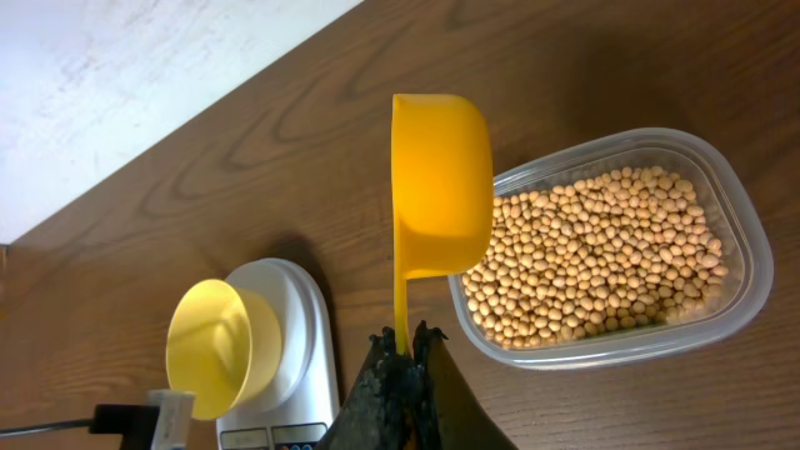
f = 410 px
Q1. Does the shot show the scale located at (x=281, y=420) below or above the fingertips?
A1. Below.

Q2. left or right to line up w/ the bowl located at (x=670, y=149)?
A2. right

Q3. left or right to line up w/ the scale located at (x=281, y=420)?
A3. left

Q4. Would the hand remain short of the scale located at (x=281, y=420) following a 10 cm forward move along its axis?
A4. Yes.

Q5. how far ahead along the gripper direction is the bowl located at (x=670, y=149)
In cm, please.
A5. 14.3

